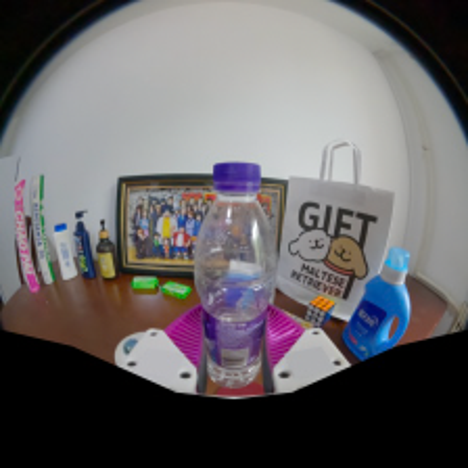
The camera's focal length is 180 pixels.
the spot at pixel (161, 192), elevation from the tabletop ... 28.2 cm
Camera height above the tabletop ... 30.3 cm
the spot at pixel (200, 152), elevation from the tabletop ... 42.9 cm
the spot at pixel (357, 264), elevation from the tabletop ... 16.6 cm
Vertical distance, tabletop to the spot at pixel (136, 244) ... 10.9 cm
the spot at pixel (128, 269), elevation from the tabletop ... 2.2 cm
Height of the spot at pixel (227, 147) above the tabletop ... 45.5 cm
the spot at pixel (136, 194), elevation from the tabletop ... 27.7 cm
